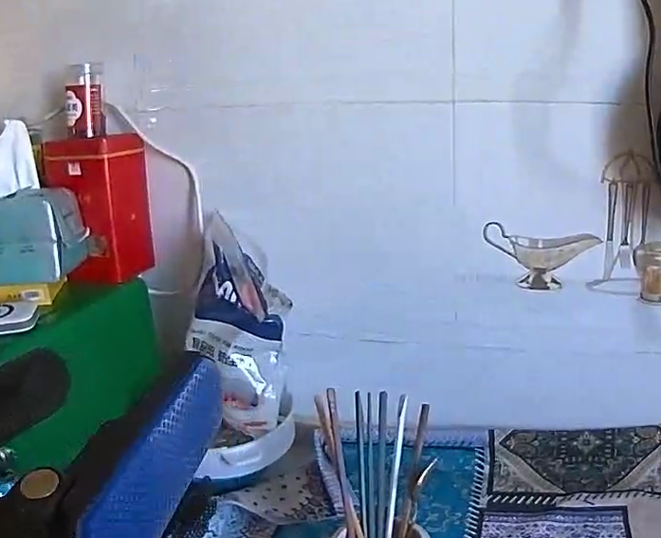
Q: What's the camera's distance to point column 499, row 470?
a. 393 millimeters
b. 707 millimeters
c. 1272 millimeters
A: b
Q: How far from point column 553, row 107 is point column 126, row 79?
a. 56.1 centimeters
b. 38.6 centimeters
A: a
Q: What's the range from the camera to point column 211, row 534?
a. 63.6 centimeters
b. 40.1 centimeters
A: a
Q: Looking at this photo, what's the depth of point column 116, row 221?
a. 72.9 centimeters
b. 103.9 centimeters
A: a
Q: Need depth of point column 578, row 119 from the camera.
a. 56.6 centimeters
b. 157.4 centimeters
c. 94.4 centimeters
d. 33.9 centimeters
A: a
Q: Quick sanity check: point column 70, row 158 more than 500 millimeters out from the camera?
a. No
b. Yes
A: b
